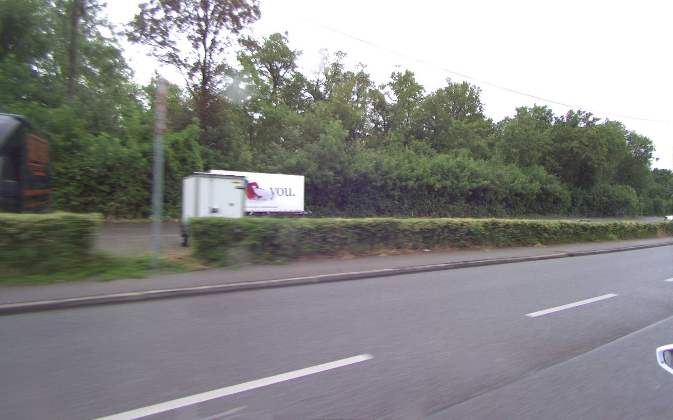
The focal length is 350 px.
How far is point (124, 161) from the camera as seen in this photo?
1676 centimetres

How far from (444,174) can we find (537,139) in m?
33.6

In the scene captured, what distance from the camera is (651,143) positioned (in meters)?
70.5

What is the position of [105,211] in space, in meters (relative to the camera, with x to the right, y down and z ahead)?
(-11.70, -0.04, 17.30)

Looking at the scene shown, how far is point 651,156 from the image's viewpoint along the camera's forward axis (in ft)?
241

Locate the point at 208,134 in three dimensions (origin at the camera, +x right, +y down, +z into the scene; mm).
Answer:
(-8462, -4874, 22419)

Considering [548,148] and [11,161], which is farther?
[548,148]

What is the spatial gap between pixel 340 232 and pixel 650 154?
93135mm

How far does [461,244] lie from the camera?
11651 millimetres

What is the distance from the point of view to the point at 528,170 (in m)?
48.9

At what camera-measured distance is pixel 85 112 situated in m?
16.8

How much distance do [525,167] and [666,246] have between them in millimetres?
40765

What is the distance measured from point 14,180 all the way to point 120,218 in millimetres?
9606

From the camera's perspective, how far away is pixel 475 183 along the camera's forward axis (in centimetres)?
3786

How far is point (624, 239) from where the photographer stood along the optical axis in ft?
55.6

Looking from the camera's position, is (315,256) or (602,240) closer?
(315,256)

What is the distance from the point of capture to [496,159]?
1582 inches

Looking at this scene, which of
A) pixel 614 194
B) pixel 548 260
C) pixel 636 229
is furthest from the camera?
pixel 614 194

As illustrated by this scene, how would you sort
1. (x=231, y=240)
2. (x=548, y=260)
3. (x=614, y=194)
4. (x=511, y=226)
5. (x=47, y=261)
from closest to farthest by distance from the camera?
1. (x=47, y=261)
2. (x=231, y=240)
3. (x=548, y=260)
4. (x=511, y=226)
5. (x=614, y=194)

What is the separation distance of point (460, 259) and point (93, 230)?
27.6ft

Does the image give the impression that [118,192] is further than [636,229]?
No

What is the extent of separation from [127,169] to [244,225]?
12.2 metres

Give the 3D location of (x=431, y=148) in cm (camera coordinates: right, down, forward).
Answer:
(1250, -836, 4666)
